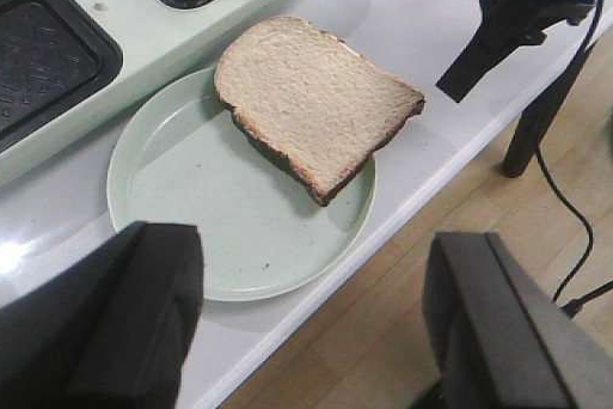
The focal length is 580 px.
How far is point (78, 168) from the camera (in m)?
0.425
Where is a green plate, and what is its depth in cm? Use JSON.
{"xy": [187, 166], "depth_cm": 42.6}
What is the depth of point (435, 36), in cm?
50.2
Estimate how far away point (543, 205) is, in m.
1.304
